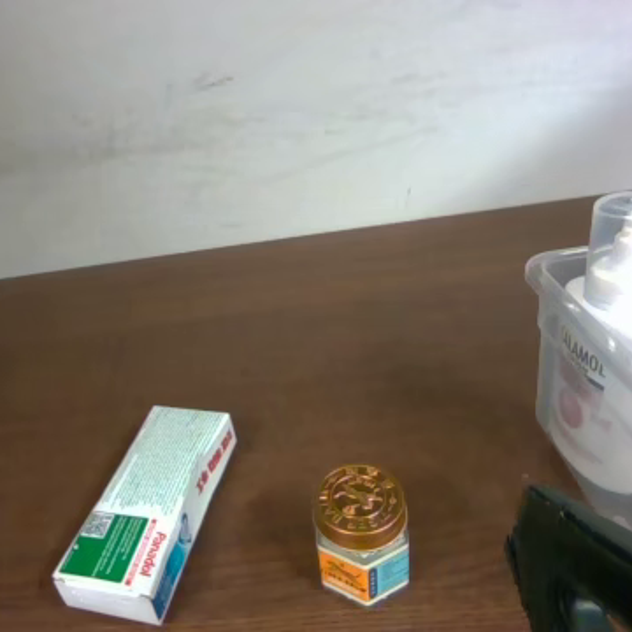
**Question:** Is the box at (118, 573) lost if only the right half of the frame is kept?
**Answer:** yes

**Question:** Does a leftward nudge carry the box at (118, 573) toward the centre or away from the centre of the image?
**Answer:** away from the centre

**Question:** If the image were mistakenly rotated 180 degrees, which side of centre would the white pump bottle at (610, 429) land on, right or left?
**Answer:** left

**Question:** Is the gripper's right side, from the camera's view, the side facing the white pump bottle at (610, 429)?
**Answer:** yes

